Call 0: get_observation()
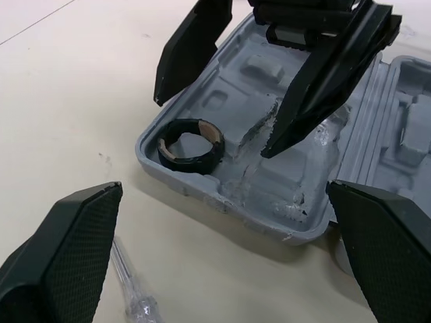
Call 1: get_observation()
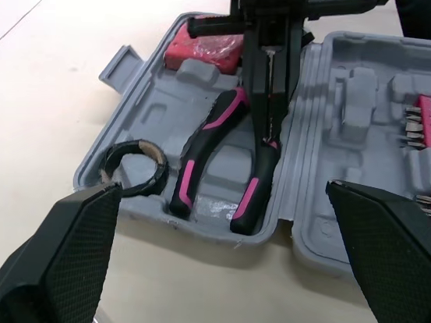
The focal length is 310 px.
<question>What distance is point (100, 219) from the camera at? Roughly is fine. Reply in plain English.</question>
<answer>I'd say 80 millimetres.</answer>
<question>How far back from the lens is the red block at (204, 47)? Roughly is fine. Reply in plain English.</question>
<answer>It's roughly 238 millimetres from the lens.</answer>
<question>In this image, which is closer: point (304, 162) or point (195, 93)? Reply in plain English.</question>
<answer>Point (304, 162) sits closer.</answer>
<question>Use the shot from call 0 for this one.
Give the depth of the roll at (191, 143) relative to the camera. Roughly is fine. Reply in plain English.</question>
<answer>I'd say 209 millimetres.</answer>
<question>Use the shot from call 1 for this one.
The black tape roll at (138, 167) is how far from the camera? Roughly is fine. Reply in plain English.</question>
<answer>188 millimetres.</answer>
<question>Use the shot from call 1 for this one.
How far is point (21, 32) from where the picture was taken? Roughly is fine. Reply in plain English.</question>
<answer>325 millimetres.</answer>
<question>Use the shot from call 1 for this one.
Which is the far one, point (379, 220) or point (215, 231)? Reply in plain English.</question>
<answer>Probably point (215, 231).</answer>
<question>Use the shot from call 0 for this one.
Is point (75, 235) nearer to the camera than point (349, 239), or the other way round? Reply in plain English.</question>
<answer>That would be point (75, 235).</answer>
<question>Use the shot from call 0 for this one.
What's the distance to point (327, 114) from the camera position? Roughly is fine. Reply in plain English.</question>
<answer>I'd estimate 142 millimetres.</answer>
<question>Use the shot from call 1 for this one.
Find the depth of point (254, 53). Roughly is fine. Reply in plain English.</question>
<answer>Looks like 176 millimetres.</answer>
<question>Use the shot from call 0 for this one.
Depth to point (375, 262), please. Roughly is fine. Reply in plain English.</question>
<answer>Roughly 76 millimetres from the viewpoint.</answer>
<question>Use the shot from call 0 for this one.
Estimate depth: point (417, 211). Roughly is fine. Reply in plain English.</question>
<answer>Its depth is about 73 millimetres.</answer>
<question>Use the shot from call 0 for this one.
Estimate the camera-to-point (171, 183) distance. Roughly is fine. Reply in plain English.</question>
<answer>Close to 184 millimetres.</answer>
